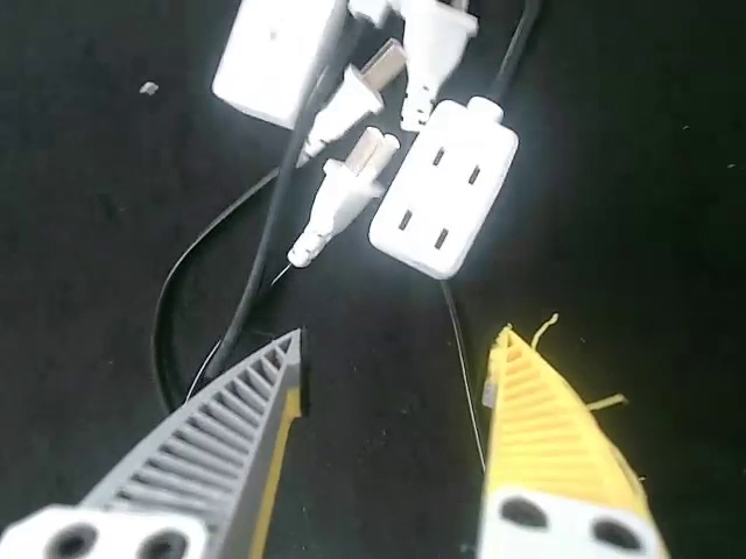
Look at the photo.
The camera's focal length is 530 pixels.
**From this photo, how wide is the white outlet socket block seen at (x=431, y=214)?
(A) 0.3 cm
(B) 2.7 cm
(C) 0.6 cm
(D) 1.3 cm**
B

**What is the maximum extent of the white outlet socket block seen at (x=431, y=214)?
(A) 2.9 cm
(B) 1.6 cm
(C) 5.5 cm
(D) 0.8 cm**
C

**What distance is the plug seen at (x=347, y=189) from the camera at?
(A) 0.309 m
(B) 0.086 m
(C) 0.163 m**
C

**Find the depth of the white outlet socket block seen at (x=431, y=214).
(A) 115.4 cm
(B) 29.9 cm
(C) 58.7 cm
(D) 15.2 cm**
D

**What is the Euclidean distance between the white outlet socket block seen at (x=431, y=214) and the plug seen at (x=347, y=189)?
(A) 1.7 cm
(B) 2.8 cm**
B

